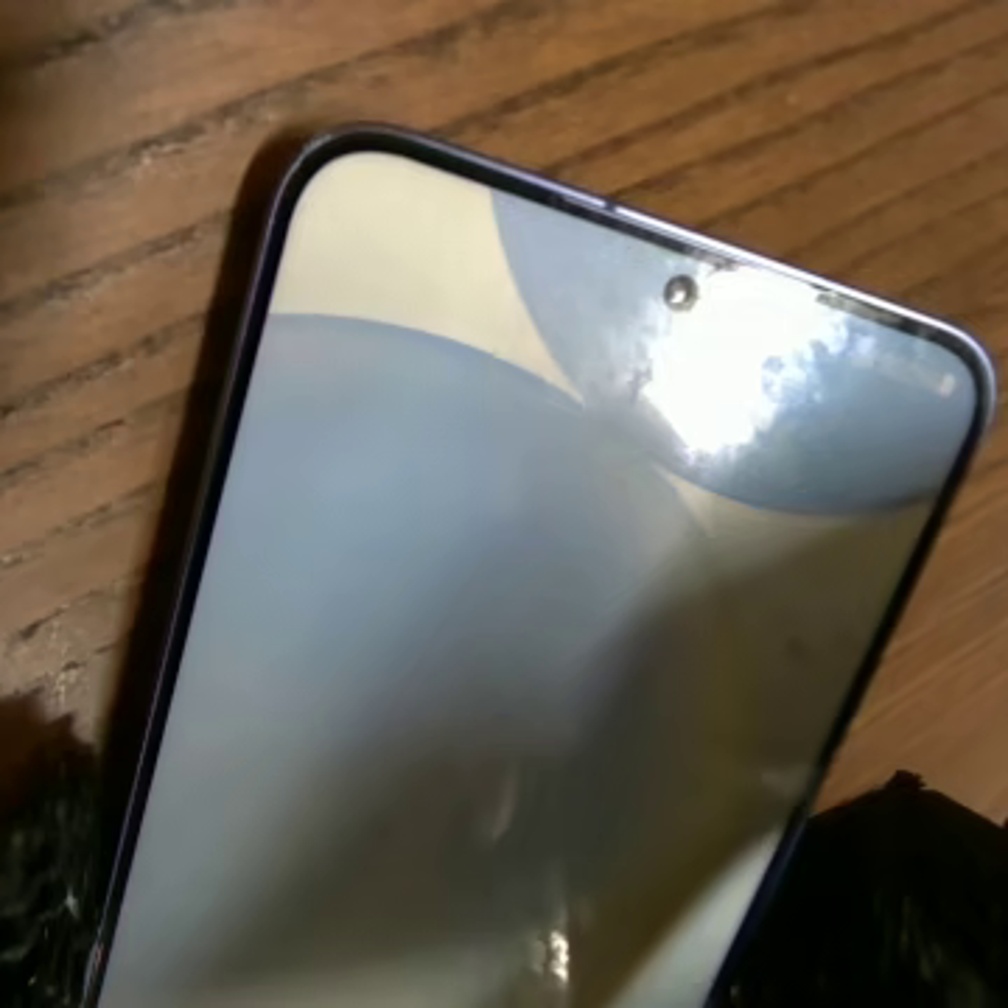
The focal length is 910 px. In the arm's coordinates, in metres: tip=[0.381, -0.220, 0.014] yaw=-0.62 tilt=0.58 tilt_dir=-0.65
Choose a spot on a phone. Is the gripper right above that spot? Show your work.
Phone: at (595, 449)
Going straight down, the gripper lands at: (439, 772)
Error right in the image: about 0.019 m
Error up in the image: about 0.035 m
Image right, in the arm's axes = (cos(yaw), sin(yaw)) = (cos(-0.62), sin(-0.62)) = (0.814, -0.581)
Image up, in the arm's axes = (-sin(yaw), cos(yaw)) = (0.581, 0.814)
Move = error right * image right + error up * image up = 0.019 * (0.814, -0.581) + 0.035 * (0.581, 0.814) = (0.036, 0.017) m
New position = tip + move = (0.381, -0.220) + (0.036, 0.017) = (0.417, -0.203) m
Length of the move = sqrt(0.036^2 + 0.017^2) = 0.040 m
Lined up (within 0.02 m)? 0.040 >= 0.02, so no
